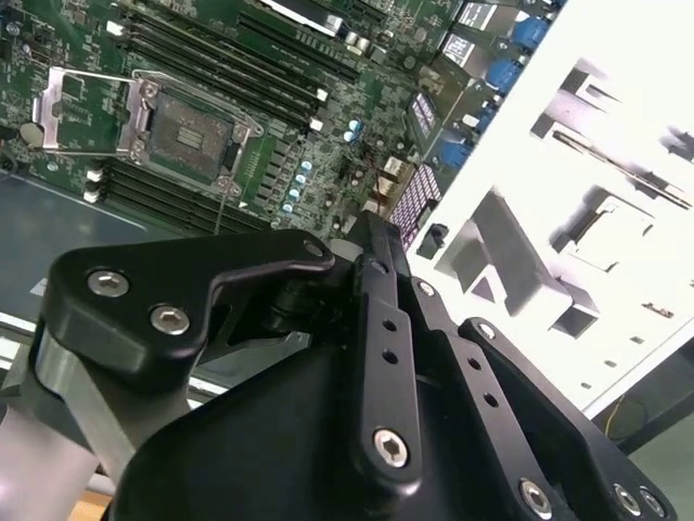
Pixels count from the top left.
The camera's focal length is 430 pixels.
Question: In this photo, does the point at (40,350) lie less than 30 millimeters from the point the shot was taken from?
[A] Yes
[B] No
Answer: B

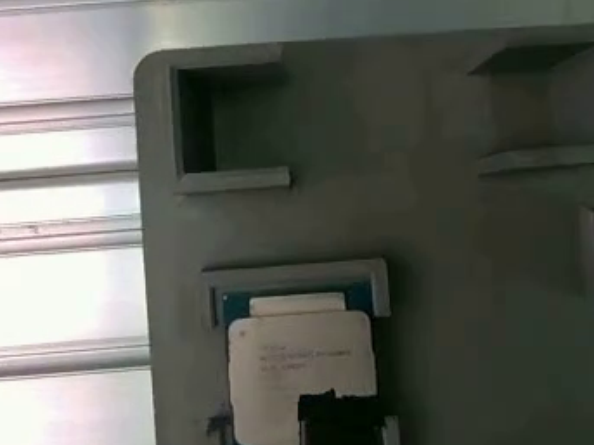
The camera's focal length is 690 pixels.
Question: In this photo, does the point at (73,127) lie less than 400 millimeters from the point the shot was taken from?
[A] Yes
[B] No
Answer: A

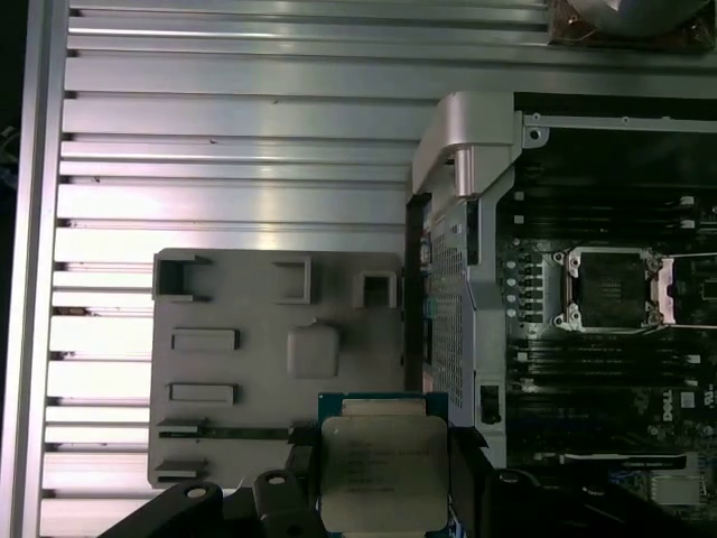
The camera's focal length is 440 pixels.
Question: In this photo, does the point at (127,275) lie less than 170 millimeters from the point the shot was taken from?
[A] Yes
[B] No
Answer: B

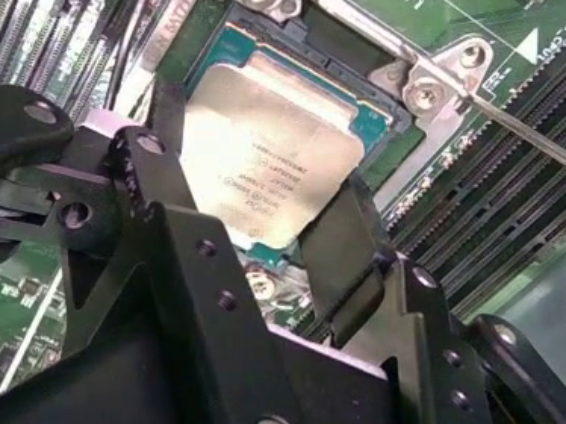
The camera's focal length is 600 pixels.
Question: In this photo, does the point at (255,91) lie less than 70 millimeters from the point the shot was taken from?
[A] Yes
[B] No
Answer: B

